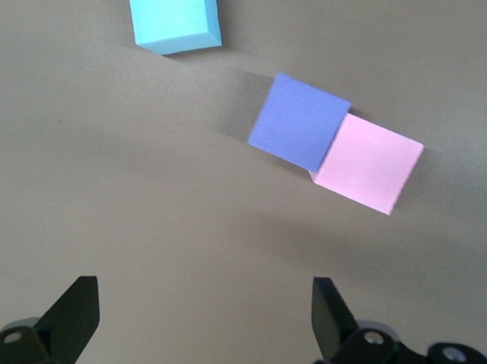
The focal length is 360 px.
In your own frame, how far and which ways do you need to move to touch the cube located at (368, 164)? (Unit: millimetres) -> right by 117 mm, up by 50 mm, forward by 115 mm
